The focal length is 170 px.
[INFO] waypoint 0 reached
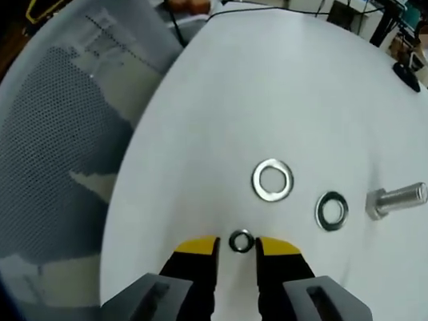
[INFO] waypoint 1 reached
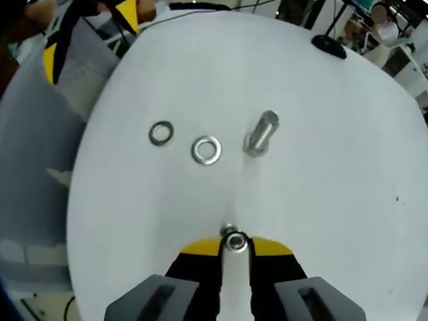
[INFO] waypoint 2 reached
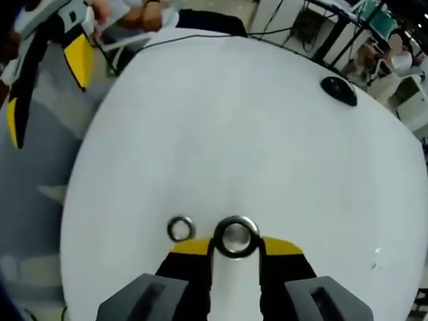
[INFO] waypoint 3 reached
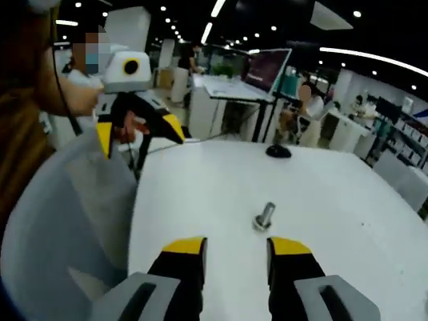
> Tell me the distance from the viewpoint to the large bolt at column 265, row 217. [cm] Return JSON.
{"value_cm": 28.8}
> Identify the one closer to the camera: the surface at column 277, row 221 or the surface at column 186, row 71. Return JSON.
{"value": "surface at column 277, row 221"}
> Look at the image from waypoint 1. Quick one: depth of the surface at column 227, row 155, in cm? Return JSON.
{"value_cm": 20.2}
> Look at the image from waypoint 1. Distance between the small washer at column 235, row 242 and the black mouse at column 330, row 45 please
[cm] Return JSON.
{"value_cm": 46.6}
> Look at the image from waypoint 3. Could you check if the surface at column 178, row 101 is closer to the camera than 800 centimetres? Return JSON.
{"value": true}
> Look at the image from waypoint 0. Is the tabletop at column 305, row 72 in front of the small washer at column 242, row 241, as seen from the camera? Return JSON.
{"value": false}
